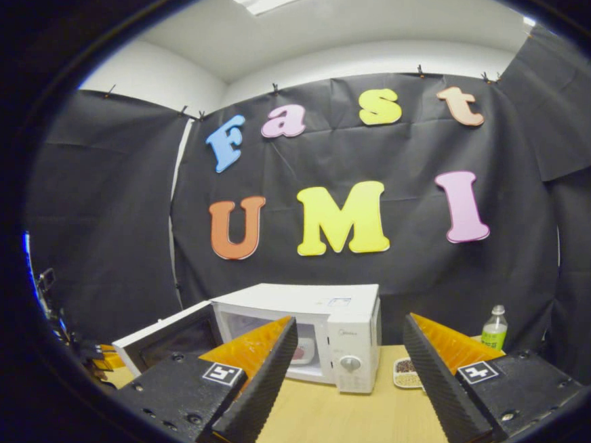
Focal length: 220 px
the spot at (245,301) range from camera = 519 millimetres.
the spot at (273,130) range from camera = 945 millimetres.
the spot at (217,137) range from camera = 1021 millimetres.
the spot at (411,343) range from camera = 102 millimetres.
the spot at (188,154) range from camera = 1054 millimetres.
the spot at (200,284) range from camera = 991 millimetres.
